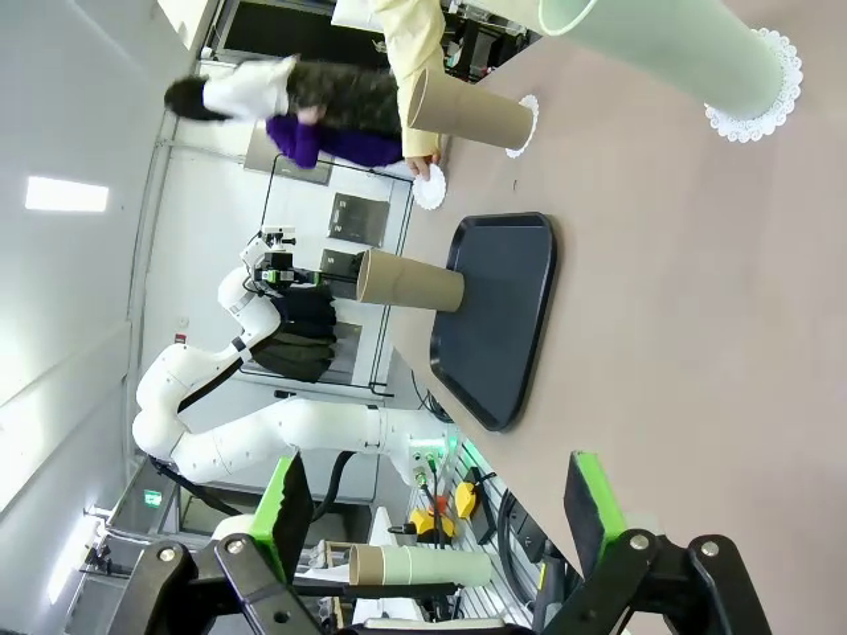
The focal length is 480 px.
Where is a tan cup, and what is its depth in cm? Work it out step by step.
Pixel: (395, 281)
Endpoints: (405, 306), (417, 261)
Span in pixels = √((417 − 405)² + (306 − 261)²) = 47 px
Real span ≈ 7.1 cm
Distance from the camera = focal length × real span / span in pixels = 480 × 7.1 / 47 = 72.5 cm
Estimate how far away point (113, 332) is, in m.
3.438
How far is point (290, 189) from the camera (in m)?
4.135
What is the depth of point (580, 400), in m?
0.426
